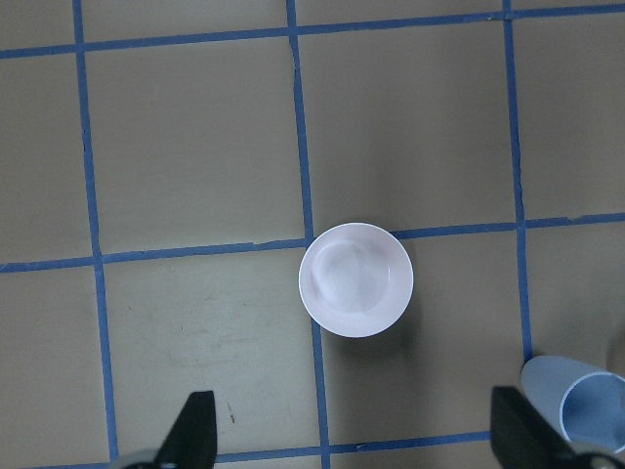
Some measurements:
Question: Please tell me the depth of the bowl as seen from the camera. Round it.
Answer: around 20 inches

Question: Would the bowl make it through a 8 inches-wide passage?
Answer: yes

